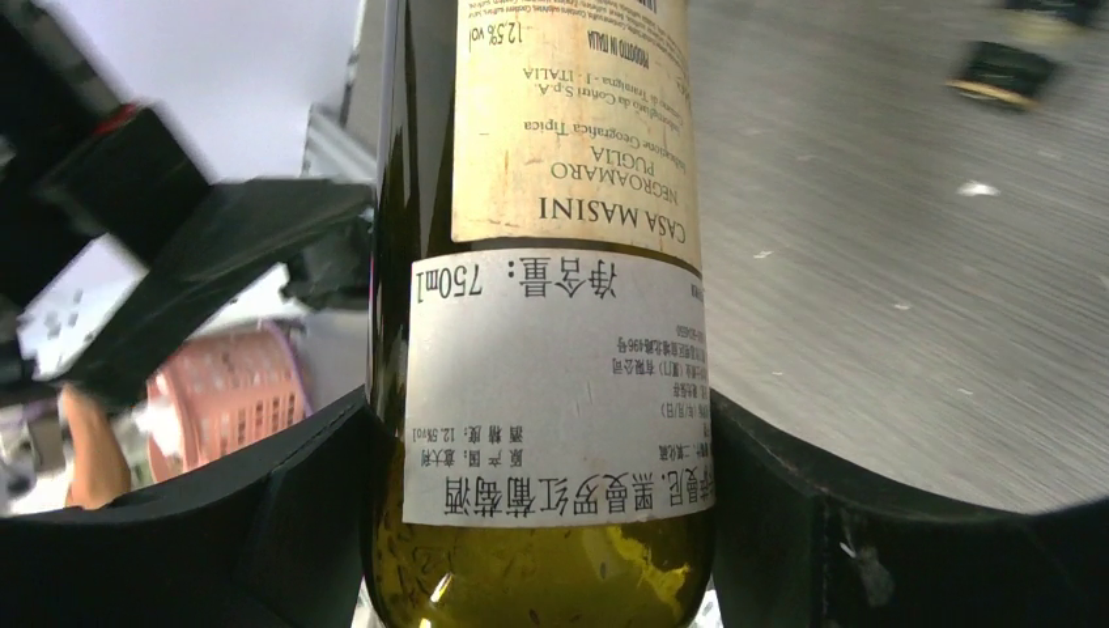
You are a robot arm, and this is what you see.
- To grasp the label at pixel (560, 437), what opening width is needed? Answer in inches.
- 2.2 inches.
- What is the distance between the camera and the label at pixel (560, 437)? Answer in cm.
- 9.2 centimetres.
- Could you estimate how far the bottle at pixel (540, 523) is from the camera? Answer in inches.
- 3.5 inches.
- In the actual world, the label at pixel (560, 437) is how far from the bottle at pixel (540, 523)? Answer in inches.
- 0.5 inches.
